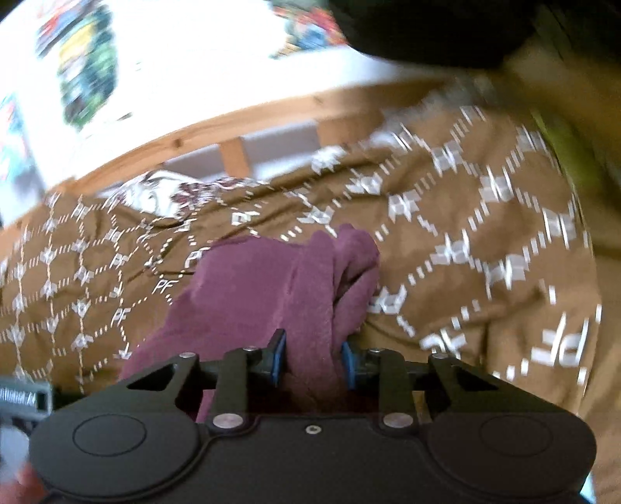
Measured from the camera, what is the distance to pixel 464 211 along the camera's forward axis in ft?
0.742

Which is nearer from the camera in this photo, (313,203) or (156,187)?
(313,203)

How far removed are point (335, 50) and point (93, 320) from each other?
60.9cm

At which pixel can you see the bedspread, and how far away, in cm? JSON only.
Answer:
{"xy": [484, 240], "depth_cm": 20.1}

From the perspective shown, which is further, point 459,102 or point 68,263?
point 68,263

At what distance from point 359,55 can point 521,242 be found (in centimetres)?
47.7

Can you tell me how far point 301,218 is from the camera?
322 mm

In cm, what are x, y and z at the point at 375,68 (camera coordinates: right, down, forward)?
(11.6, -38.0, 45.1)

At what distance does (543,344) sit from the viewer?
116 millimetres

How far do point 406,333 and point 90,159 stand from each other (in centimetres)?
82.6

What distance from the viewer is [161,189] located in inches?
19.80

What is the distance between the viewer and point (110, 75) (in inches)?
17.47

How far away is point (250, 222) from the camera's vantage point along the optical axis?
33.8cm

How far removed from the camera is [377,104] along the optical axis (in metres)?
0.438

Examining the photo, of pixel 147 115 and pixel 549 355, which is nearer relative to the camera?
pixel 549 355

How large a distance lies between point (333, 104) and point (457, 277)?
15.12 inches

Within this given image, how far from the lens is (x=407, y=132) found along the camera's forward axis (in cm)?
28.6

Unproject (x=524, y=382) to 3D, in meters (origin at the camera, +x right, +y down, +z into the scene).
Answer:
(0.109, 0.060, 0.113)

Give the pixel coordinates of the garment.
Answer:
[263, 280]
